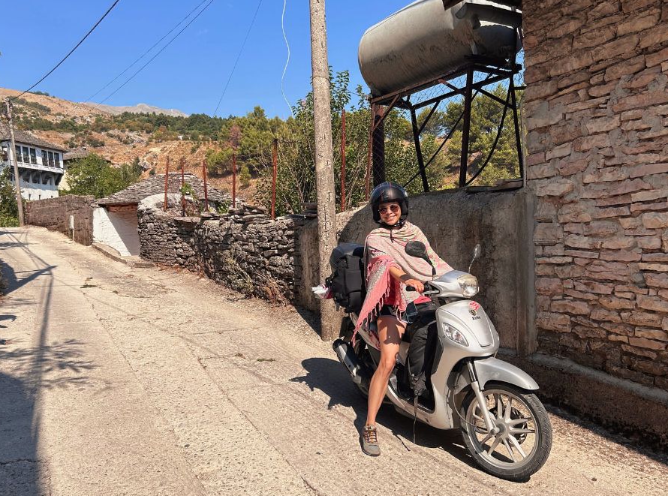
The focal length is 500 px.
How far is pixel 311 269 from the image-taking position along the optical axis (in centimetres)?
803

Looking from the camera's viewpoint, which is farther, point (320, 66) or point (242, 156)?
point (242, 156)

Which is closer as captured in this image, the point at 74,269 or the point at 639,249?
the point at 639,249

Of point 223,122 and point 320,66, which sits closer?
point 320,66

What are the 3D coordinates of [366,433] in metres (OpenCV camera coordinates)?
(0.23, 1.29, 3.50)

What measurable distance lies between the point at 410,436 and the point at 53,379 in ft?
11.3

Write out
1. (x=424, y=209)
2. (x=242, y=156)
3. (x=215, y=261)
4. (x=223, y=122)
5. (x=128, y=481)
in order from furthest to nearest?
1. (x=223, y=122)
2. (x=242, y=156)
3. (x=215, y=261)
4. (x=424, y=209)
5. (x=128, y=481)

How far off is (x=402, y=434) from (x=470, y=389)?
814 millimetres

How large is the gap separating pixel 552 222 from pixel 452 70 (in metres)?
3.16

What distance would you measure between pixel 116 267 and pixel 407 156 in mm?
9616

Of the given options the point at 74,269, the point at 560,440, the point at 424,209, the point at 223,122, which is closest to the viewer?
the point at 560,440

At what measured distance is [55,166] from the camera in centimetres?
6421

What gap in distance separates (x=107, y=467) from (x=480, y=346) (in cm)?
241

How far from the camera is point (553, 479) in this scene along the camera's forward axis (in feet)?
10.2

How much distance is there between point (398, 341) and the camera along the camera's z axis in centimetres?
358

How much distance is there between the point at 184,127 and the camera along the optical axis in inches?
3026

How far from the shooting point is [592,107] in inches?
163

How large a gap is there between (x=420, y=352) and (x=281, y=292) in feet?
18.5

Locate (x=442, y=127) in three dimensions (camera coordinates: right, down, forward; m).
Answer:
(5.52, -6.15, 25.43)

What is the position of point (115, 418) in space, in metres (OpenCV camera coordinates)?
(-1.68, 1.32, 3.94)

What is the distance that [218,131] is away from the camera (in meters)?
60.3

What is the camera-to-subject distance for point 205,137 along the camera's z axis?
194 feet

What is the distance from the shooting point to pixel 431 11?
6503 mm
